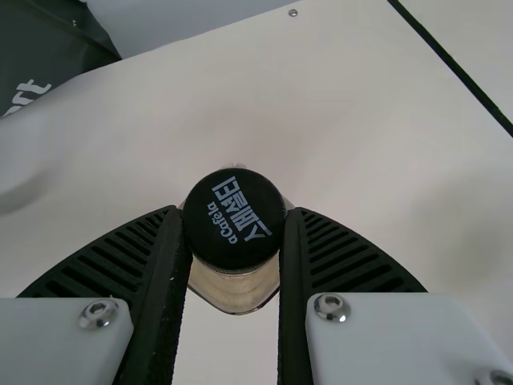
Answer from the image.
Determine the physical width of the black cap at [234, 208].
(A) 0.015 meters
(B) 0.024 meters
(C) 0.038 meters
(C)
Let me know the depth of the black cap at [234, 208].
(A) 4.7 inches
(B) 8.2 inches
(A)
